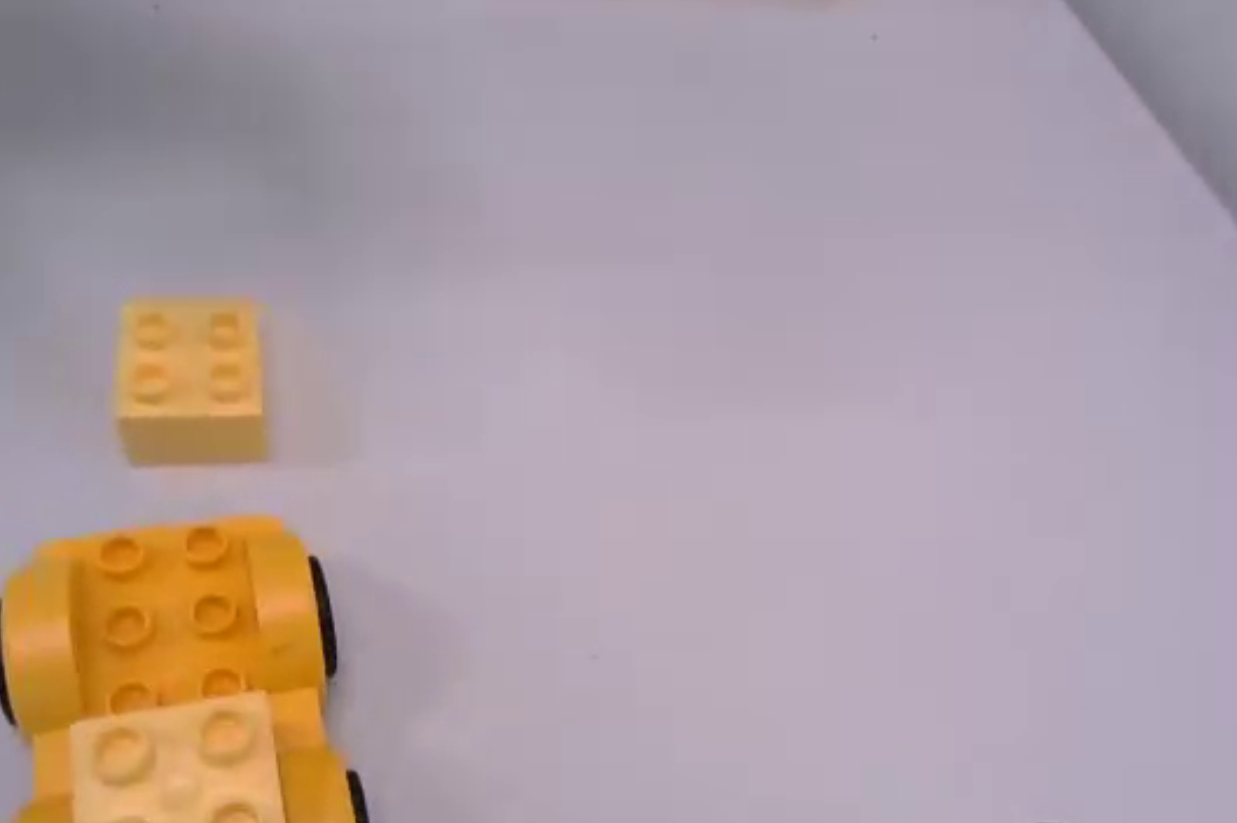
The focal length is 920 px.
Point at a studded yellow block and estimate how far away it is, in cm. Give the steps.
Location: (190, 386)
Edge pixels: (187, 301), (191, 462)
Size in pixels = sqrt((191 - 187)**2 + (462 - 301)**2) = 161 px
True size ~ 4.0 cm
Depth = focal length * true size / size in pixels = 920 * 4.0 / 161 = 22.9 cm
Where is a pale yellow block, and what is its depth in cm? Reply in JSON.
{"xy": [178, 784], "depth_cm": 15.0}
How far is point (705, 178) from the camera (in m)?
0.33
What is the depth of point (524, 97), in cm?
33.0
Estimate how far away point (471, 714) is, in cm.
20.9
